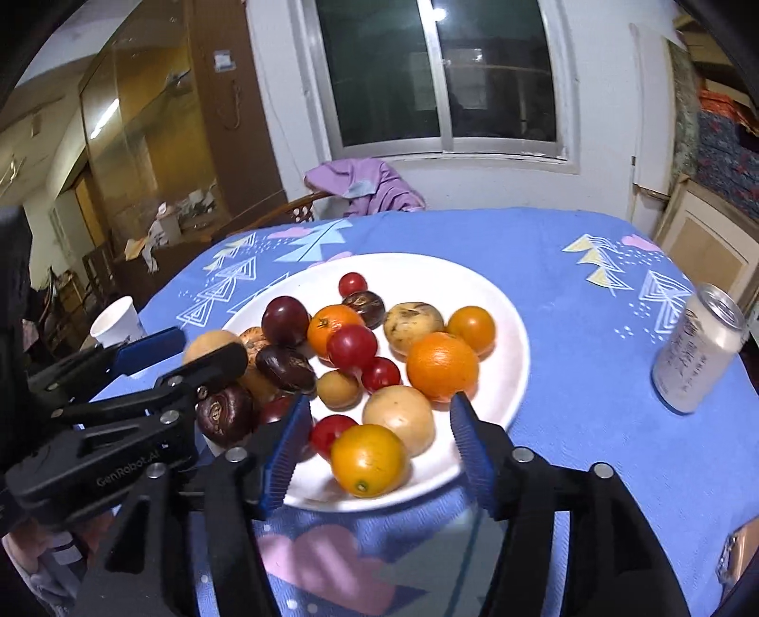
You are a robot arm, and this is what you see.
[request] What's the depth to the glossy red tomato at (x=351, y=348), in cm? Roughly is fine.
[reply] Roughly 18 centimeters from the viewpoint.
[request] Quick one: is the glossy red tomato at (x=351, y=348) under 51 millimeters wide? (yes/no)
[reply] yes
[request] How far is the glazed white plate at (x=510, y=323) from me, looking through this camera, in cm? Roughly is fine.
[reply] About 20 centimeters.
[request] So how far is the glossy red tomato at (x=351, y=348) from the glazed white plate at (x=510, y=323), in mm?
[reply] 117 millimeters
